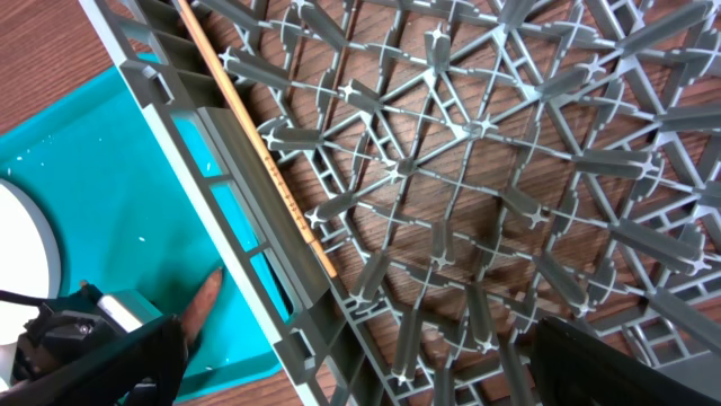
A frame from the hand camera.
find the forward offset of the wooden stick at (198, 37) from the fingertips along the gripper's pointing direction 23.5 centimetres
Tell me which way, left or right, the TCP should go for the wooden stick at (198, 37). left
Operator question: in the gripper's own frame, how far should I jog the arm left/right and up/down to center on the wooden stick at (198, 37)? left: 12.4 centimetres, then up: 7.0 centimetres
